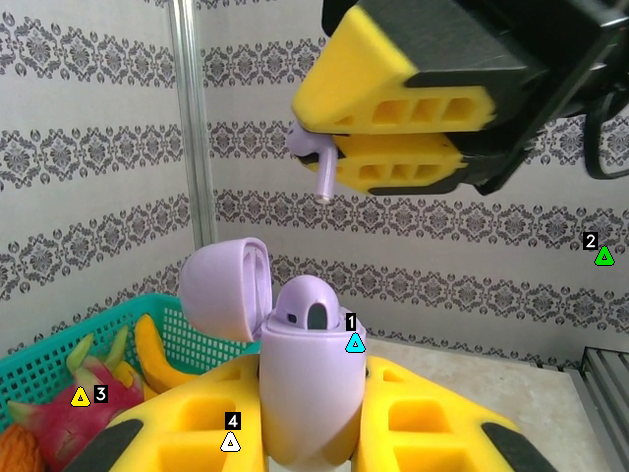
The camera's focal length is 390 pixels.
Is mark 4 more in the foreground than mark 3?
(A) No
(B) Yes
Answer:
B
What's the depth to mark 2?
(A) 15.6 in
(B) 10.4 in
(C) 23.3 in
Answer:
C
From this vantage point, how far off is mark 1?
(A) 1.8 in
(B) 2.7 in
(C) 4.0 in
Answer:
B
